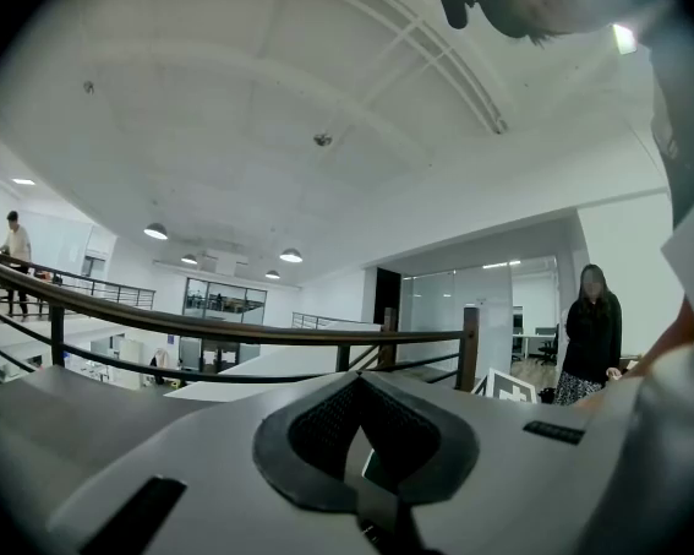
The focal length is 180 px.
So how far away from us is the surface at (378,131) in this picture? ~214.5 cm
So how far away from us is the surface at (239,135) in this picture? ~243.6 cm
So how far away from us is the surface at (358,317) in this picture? ~417.8 cm
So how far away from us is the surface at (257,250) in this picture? ~664.9 cm
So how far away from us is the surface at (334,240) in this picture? ~497.5 cm
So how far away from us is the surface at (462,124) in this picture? ~182.9 cm
